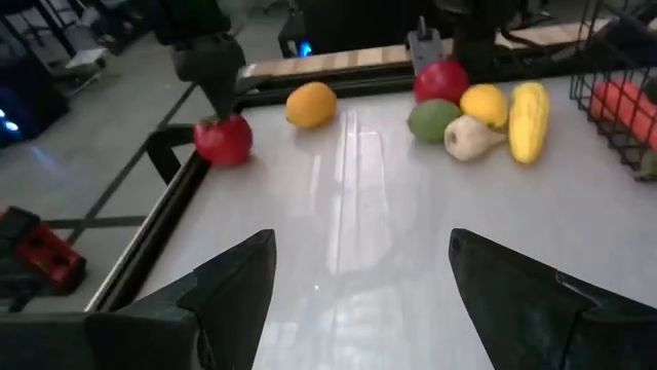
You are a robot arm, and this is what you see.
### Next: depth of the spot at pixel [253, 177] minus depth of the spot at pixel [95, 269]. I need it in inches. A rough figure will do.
-42 inches

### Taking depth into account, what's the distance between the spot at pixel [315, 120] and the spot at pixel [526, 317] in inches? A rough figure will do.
16 inches

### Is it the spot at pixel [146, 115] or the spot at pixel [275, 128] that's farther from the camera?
the spot at pixel [146, 115]

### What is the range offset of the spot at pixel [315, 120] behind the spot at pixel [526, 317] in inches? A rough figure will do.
15 inches

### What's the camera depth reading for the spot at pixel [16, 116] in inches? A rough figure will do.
97 inches

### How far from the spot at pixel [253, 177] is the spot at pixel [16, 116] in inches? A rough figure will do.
122 inches

